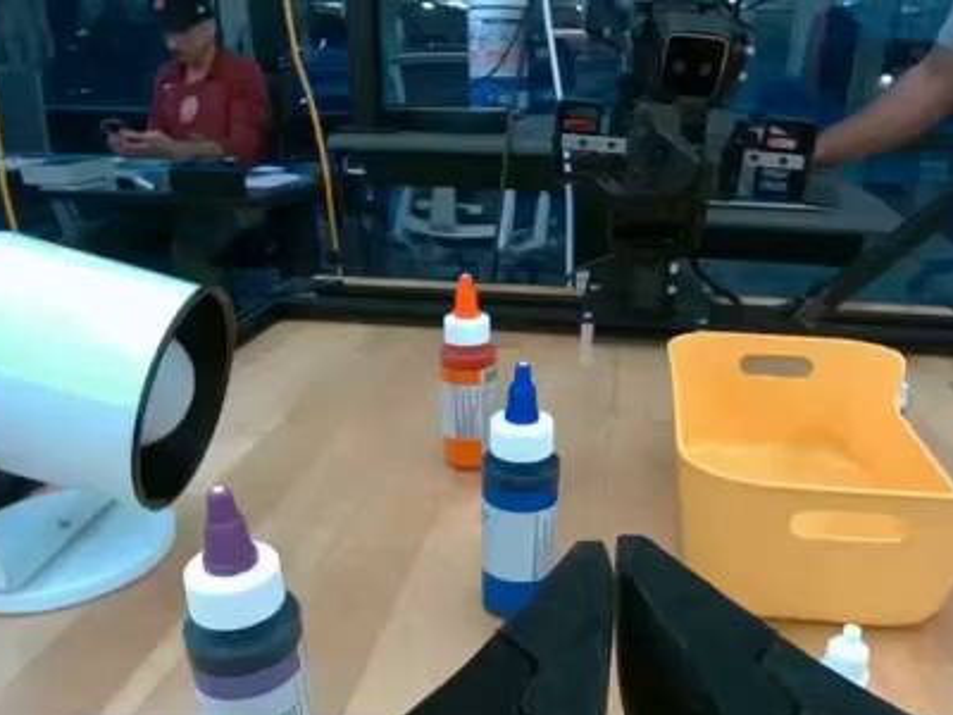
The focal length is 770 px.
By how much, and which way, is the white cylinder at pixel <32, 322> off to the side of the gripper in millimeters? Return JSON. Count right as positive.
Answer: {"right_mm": -219}
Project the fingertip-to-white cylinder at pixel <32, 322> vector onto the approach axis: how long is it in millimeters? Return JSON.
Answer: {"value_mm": 209}
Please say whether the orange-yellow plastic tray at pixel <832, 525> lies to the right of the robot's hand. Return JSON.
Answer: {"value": true}
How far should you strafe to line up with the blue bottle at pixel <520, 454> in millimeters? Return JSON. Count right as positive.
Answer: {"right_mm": -22}
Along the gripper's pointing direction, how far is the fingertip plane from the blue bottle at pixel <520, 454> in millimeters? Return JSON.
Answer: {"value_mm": 206}
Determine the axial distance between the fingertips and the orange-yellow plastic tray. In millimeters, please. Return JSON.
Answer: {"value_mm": 211}
